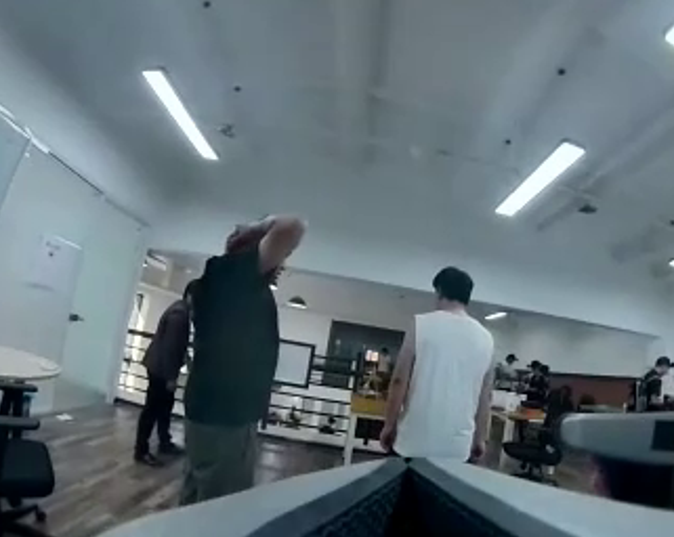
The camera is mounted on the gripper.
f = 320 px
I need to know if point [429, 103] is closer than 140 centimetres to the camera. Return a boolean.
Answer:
false
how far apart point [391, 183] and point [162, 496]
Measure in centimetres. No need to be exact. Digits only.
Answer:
436
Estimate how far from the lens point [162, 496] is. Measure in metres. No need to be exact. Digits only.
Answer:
1.90
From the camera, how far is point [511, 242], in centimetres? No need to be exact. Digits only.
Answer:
423
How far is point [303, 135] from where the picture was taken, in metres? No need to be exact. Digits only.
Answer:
4.11
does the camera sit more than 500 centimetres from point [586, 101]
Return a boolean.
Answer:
false
